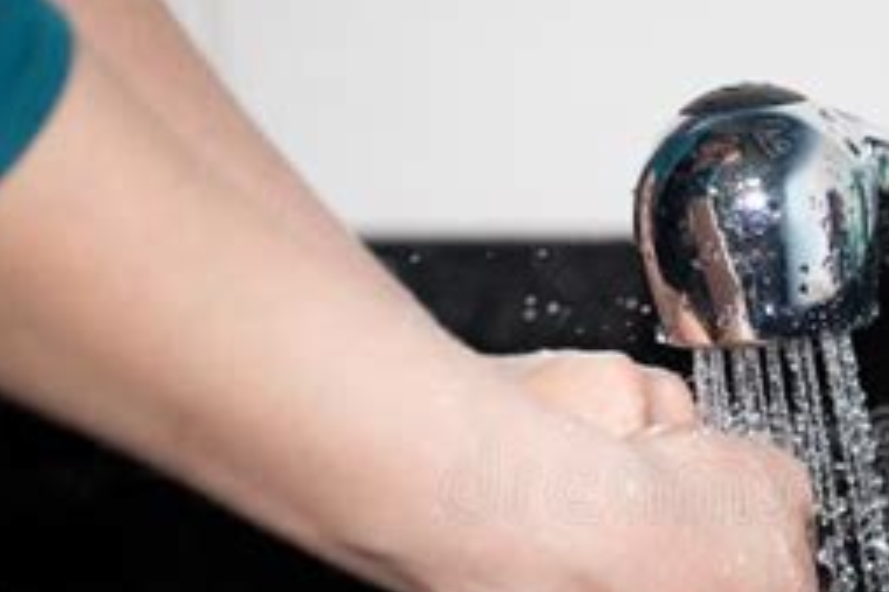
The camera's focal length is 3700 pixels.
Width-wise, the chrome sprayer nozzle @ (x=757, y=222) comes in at 5.1 cm.
